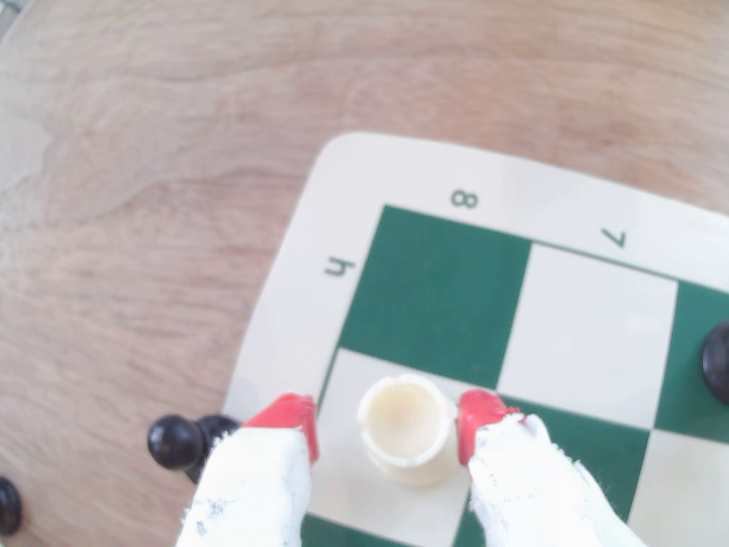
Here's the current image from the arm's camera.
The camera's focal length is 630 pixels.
> For this image, determine the depth of the spot at pixel [561, 326]. A rough figure will do. Use a full sentence.
The spot at pixel [561, 326] is at a depth of 14 centimetres.
> For this image, determine the depth of the spot at pixel [222, 206]. A rough figure will do. Use a full sentence.
The spot at pixel [222, 206] is at a depth of 16 centimetres.
> For this image, determine the depth of the spot at pixel [673, 317]. A rough figure will do. Use a full sentence.
The spot at pixel [673, 317] is at a depth of 13 centimetres.
> For this image, determine the depth of the spot at pixel [317, 303]. A rough figure will do. Use a full sentence.
The spot at pixel [317, 303] is at a depth of 15 centimetres.
> For this image, determine the depth of the spot at pixel [663, 405]. A rough figure will do. Use a full sentence.
The spot at pixel [663, 405] is at a depth of 13 centimetres.
> For this image, determine the depth of the spot at pixel [727, 56]. A rough figure will do. Use a full sentence.
The spot at pixel [727, 56] is at a depth of 16 centimetres.
> Taking 20 centimetres as the threshold, is the spot at pixel [333, 203] beyond it from the camera?
no
